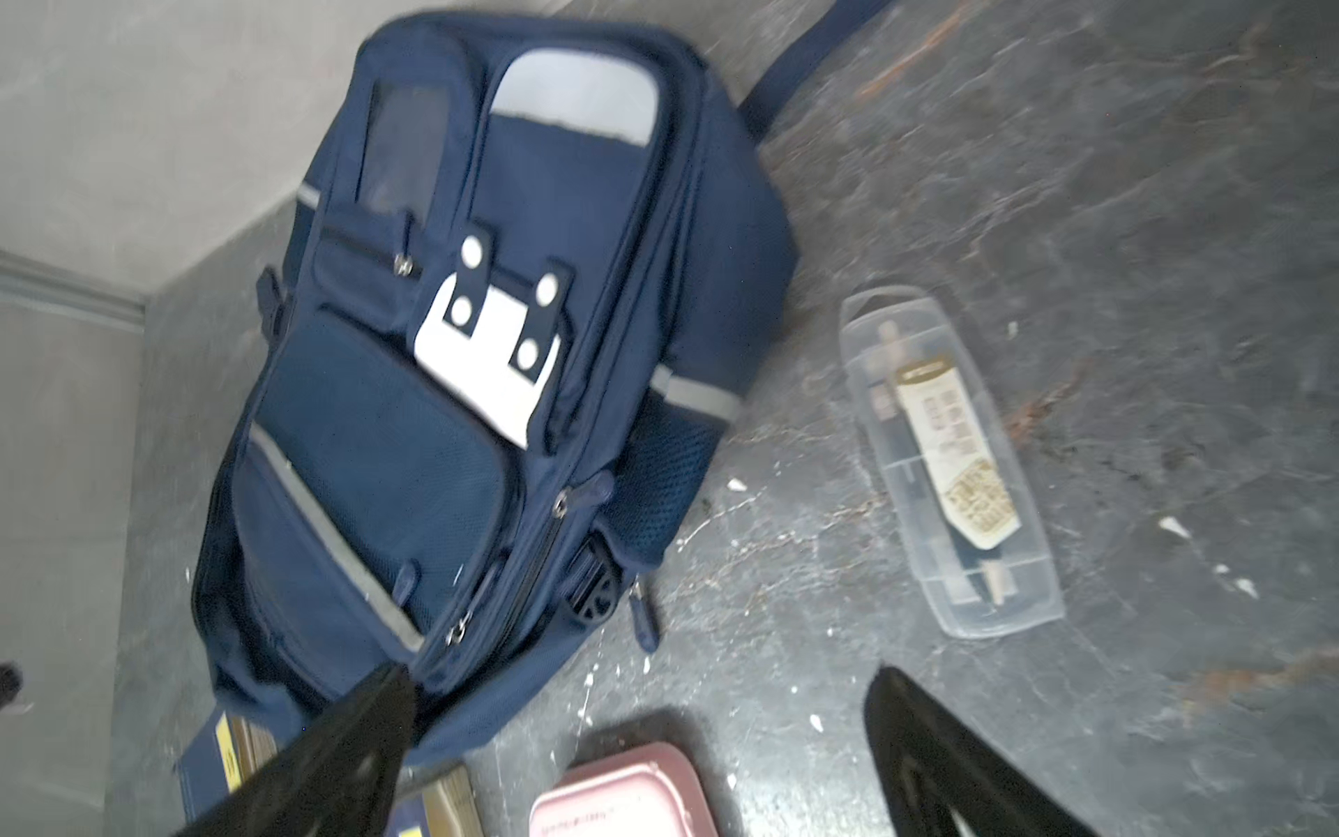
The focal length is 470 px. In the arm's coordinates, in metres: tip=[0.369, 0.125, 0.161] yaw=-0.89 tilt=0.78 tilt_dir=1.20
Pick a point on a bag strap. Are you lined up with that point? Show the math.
Bag strap: pixel (834, 30)
Going straight down, the gripper lands at: (773, 584)
Offset right in the image ≈ 0.050 m
Offset up in the image ≈ 0.266 m
Image right, in the arm's axes = (cos(yaw), sin(yaw)) = (cos(-0.89), sin(-0.89)) = (0.629, -0.777)
Image up, in the arm's axes = (-sin(yaw), cos(yaw)) = (0.777, 0.629)
Move = offset right × image right + offset up × image up = 0.050 × (0.629, -0.777) + 0.266 × (0.777, 0.629) = (0.238, 0.128) m
Target = tip + move = (0.369, 0.125) + (0.238, 0.128) = (0.607, 0.253) m
Length of the move = √(0.238² + 0.128²) = 0.270 m
Lined up (within 0.02 m)? 0.270 ≥ 0.02, so no
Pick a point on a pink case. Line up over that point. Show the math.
Pink case: pixel (634, 792)
Going straight down, the gripper lands at: (773, 584)
Offset right in the image ≈ -0.061 m
Offset up in the image ≈ -0.085 m
Image right, in the arm's axes = (cos(yaw), sin(yaw)) = (cos(-0.89), sin(-0.89)) = (0.629, -0.777)
Image up, in the arm's axes = (-sin(yaw), cos(yaw)) = (0.777, 0.629)
Move = offset right × image right + offset up × image up = -0.061 × (0.629, -0.777) + (-0.085) × (0.777, 0.629) = (-0.104, -0.006) m
Target = tip + move = (0.369, 0.125) + (-0.104, -0.006) = (0.265, 0.119) m
Length of the move = √((-0.104)² + (-0.006)²) = 0.104 m
Already lined up (within 0.02 m)? 0.104 ≥ 0.02, so no
